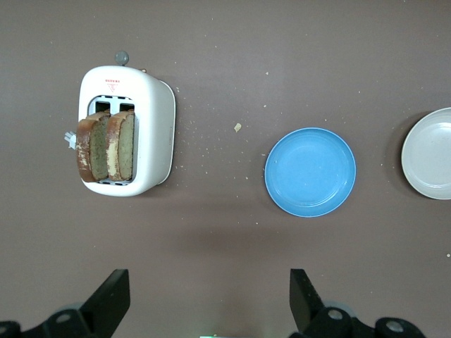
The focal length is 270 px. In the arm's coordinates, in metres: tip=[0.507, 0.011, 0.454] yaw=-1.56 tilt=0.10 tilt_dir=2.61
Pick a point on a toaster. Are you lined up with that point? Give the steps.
Toaster: at (116, 88)
Where the gripper would land: (234, 163)
Gap right in the picture ≈ -0.187 m
Gap up in the picture ≈ 0.151 m
Picture right, in the arm's axes = (cos(yaw), sin(yaw)) = (cos(-1.56), sin(-1.56)) = (0.011, -1.000)
Picture up, in the arm's axes = (-sin(yaw), cos(yaw)) = (1.000, 0.011)
Move = gap right · picture right + gap up · picture up = -0.187 · (0.011, -1.000) + 0.151 · (1.000, 0.011) = (0.149, 0.189) m
Target = tip + move = (0.507, 0.011) + (0.149, 0.189) = (0.656, 0.200) m
Length of the move = √(0.149² + 0.189²) = 0.241 m
Lined up (within 0.02 m)? 0.241 ≥ 0.02, so no
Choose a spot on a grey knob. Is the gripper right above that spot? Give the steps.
Grey knob: at (121, 58)
Where the gripper would land: (234, 163)
Gap right in the picture ≈ -0.183 m
Gap up in the picture ≈ 0.202 m
Picture right, in the arm's axes = (cos(yaw), sin(yaw)) = (cos(-1.56), sin(-1.56)) = (0.011, -1.000)
Picture up, in the arm's axes = (-sin(yaw), cos(yaw)) = (1.000, 0.011)
Move = gap right · picture right + gap up · picture up = -0.183 · (0.011, -1.000) + 0.202 · (1.000, 0.011) = (0.200, 0.185) m
Target = tip + move = (0.507, 0.011) + (0.200, 0.185) = (0.707, 0.196) m
Length of the move = √(0.200² + 0.185²) = 0.272 m
Lined up (within 0.02 m)? 0.272 ≥ 0.02, so no
